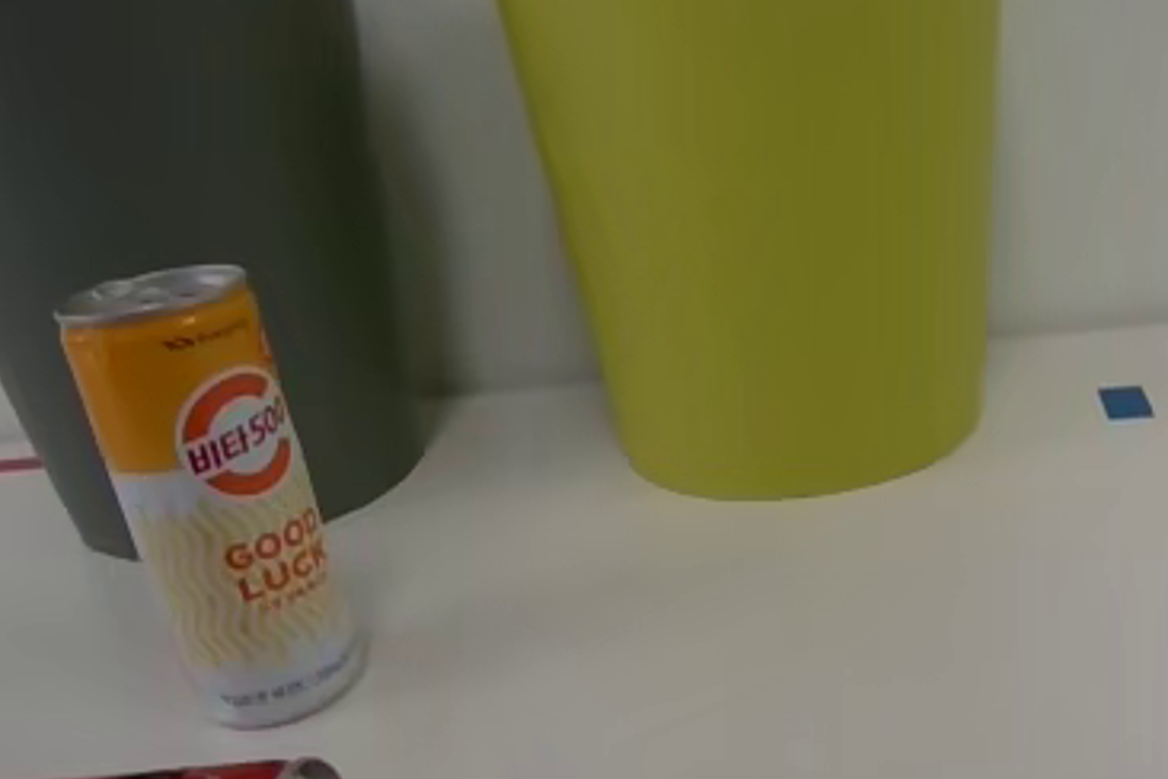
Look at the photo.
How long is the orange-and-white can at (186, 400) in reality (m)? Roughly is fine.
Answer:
0.14 m.
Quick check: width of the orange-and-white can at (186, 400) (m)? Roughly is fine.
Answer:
My estimate is 0.05 m.
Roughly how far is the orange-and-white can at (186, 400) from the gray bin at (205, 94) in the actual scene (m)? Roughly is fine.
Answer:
Best guess: 0.17 m.
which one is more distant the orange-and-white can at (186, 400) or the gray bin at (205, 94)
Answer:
The gray bin, I'd say.
